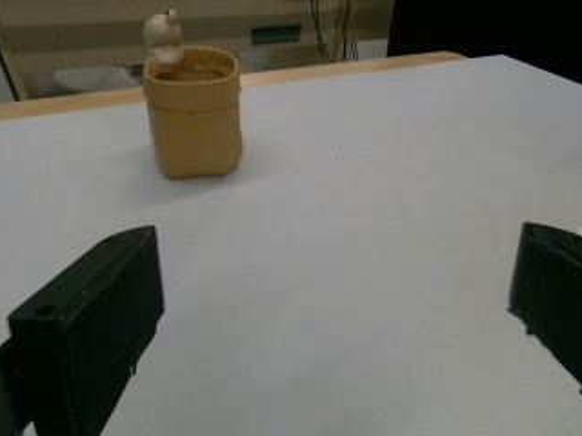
**Question:** Given 24 centimetres, is pixel <224, 411> nearer the camera than that? (yes/no)
**Answer:** yes

**Question:** So how far away from us is pixel <342, 406> in this picture in cm?
**Answer:** 17.3

**Question:** Please determine how far apart pixel <224, 411> and pixel <342, 406> are. Answer in cm.
**Answer:** 5.2

**Question:** Compute the depth of pixel <359, 99> in camera coordinates. Answer in cm.
**Answer:** 44.7

**Question:** What depth would a depth sensor at the camera report for pixel <550, 209> in cm?
**Answer:** 30.0

